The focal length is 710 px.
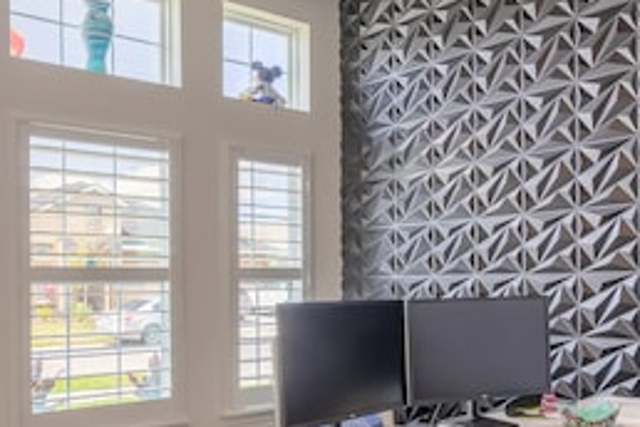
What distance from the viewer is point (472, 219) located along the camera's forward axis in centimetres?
391

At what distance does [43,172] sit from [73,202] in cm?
20

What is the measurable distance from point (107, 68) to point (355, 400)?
8.65ft

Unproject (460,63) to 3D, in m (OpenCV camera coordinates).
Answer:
(0.80, -0.84, 4.07)

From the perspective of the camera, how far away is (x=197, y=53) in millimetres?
4227

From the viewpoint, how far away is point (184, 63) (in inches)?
164

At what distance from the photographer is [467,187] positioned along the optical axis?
3.96 metres

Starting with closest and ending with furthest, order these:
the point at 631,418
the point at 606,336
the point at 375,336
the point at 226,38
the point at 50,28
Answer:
the point at 375,336
the point at 631,418
the point at 606,336
the point at 50,28
the point at 226,38

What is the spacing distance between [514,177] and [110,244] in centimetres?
217

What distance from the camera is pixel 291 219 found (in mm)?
4579

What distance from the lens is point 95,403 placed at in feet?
12.0

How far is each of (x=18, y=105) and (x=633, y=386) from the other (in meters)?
3.21

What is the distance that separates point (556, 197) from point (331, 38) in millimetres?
2107

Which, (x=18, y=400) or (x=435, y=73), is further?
(x=435, y=73)

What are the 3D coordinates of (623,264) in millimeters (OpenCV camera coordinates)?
(1387, 238, 3153)

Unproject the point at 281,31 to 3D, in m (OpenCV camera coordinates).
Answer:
(-0.24, -1.19, 4.81)

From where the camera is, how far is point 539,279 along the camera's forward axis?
3.51m

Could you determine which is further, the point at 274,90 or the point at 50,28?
the point at 274,90

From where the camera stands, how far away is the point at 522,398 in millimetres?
2510

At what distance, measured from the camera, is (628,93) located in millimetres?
3217

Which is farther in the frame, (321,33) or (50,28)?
(321,33)

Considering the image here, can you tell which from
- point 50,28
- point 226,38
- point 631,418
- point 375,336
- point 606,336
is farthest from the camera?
point 226,38

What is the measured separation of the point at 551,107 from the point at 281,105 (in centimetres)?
178
